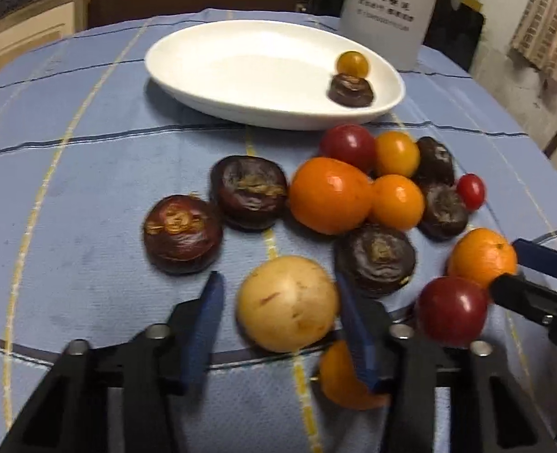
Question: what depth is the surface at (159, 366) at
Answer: approx. 2.6 inches

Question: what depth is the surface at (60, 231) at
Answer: approx. 5.3 inches

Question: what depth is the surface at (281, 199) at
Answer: approx. 5.8 inches

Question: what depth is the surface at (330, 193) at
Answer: approx. 5.2 inches

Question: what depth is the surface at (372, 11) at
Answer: approx. 11.5 inches

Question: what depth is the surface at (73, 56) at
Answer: approx. 11.1 inches

